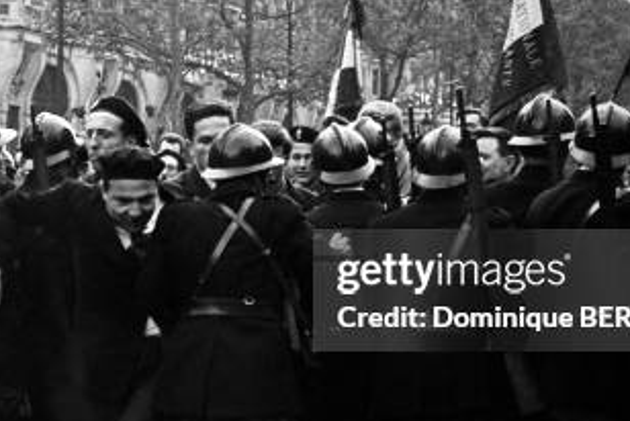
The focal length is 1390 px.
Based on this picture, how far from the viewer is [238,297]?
20.7ft

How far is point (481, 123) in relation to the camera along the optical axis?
36.3 feet

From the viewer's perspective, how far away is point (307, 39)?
141ft

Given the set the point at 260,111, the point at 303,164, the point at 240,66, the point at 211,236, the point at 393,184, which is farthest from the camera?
the point at 260,111

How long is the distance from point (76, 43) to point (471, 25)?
12559 mm

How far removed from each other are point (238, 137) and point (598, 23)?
4972 centimetres

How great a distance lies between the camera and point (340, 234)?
691cm

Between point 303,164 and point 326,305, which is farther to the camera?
point 303,164

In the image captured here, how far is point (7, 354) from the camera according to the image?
662 cm

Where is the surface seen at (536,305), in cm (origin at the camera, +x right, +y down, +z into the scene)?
(103, 44, 658)

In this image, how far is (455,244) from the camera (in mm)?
6648

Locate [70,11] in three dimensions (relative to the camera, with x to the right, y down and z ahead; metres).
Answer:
(-7.21, -5.89, 40.45)

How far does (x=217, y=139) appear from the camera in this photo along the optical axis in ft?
21.6

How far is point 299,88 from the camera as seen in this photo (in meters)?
40.1

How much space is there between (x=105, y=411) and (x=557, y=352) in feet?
7.16

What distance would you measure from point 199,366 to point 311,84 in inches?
1356

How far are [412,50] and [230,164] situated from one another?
3823cm

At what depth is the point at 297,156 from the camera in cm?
1063

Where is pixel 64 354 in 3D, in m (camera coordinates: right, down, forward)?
(-1.24, 0.71, 6.83)

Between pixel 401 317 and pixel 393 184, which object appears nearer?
pixel 401 317

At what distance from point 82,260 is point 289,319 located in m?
1.12

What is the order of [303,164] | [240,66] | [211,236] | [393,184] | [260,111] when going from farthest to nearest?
[260,111] → [240,66] → [303,164] → [393,184] → [211,236]
